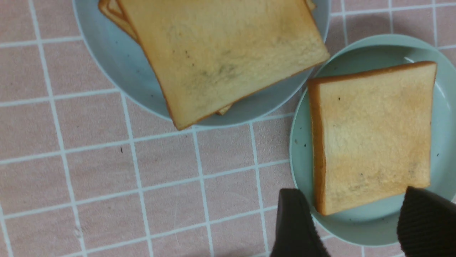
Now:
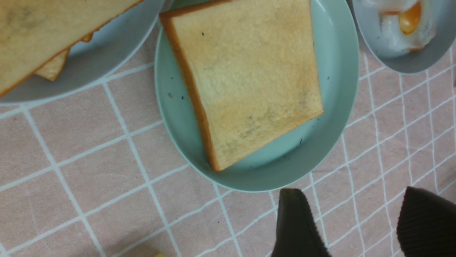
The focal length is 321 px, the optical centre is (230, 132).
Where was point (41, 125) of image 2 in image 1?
[200, 144]
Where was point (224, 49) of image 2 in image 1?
[352, 113]
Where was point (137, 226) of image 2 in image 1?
[245, 244]
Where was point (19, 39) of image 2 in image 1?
[223, 84]
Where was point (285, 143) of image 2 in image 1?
[386, 206]
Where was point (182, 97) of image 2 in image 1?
[305, 145]
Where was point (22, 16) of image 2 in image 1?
[228, 70]
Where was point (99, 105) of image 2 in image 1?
[242, 138]
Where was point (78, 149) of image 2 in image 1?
[220, 168]
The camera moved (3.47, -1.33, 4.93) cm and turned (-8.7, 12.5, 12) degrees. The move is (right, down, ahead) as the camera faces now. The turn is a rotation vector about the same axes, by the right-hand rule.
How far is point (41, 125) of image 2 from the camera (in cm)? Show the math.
Match in image 1: (200, 144)
Lens distortion: small
With the camera's turn undone = (200, 144) rotated by (8.7, -12.5, -12) degrees = (125, 109)
Disparity in x = 125 - 41 = 84 px
Pixels from centre = 125 - 230 = -105 px
Depth = (focal length * move right - pixels from centre * move ahead) / disparity = (321 * 3.47 - (-105) * 4.93) / 84 = (1113.87 - (-517.65)) / 84 = 1631.52 / 84 = 19.4 cm
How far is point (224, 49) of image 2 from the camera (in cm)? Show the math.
Match in image 1: (352, 113)
Lens distortion: small
With the camera's turn undone = (352, 113) rotated by (8.7, -12.5, -12) degrees = (268, 49)
Disparity in x = 268 - 224 = 44 px
Pixels from centre = 268 - 230 = 38 px
Depth = (focal length * move right - pixels from centre * move ahead) / disparity = (321 * 3.47 - 38 * 4.93) / 44 = (1113.87 - 187.34) / 44 = 926.53 / 44 = 21.1 cm
